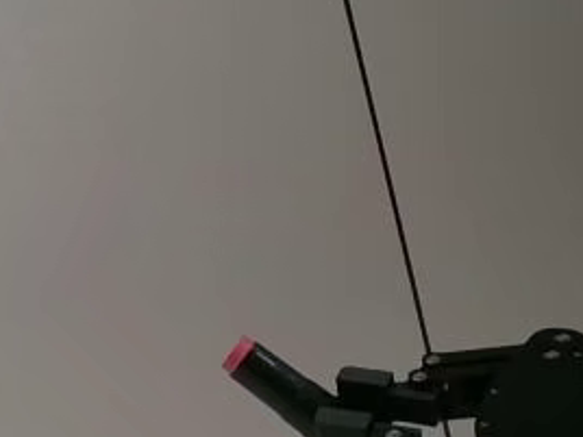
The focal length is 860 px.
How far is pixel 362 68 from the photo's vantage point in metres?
0.546

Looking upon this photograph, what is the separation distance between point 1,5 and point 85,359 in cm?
19.1

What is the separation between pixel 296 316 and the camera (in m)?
0.534

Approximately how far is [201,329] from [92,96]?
5.81 inches

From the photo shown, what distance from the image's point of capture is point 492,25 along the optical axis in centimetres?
60.0

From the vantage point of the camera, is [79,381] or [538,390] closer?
[538,390]

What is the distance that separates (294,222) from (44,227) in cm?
15.7

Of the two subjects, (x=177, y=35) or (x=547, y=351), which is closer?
(x=547, y=351)

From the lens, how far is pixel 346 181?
545 mm

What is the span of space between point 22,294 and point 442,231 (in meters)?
0.290

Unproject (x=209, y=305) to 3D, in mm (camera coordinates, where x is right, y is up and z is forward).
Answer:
(-48, -51, 498)

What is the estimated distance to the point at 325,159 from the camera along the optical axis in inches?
21.06

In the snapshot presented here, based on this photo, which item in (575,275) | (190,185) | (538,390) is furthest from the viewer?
(575,275)

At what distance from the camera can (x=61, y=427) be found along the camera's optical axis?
0.453 metres

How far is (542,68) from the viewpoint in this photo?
2.066 feet

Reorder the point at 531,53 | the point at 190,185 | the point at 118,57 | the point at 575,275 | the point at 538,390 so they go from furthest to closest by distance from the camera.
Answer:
the point at 575,275, the point at 531,53, the point at 190,185, the point at 118,57, the point at 538,390

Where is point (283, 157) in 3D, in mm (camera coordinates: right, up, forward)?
(-6, 36, 517)

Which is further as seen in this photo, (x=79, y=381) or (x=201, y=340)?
(x=201, y=340)

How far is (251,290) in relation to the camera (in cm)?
51.3

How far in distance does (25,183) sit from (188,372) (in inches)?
5.78

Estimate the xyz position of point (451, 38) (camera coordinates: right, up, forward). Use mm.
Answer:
(103, 118, 581)

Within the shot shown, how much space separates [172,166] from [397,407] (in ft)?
0.795

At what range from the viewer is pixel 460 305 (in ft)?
1.995
